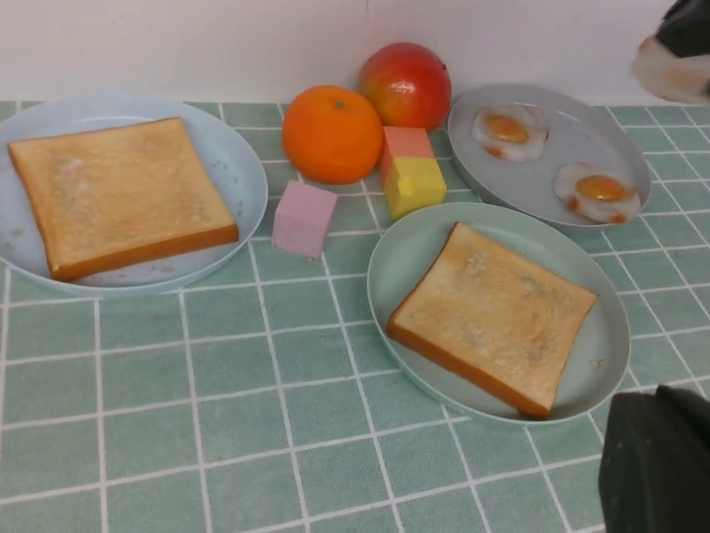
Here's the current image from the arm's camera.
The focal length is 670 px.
Prompt: Would pushing the red fruit @ (405, 86) to the left, as seen from the camera, move it toward the fried egg @ (595, 191)?
Response: no

Prompt: If the photo is revealed on screen with a downward wipe, which of the yellow block @ (415, 187) or the red fruit @ (405, 86) shows up first?
Response: the red fruit

Prompt: If I drag the fried egg @ (595, 191) straight toward the yellow block @ (415, 187), which way does it move in the image, right or left?
Response: left

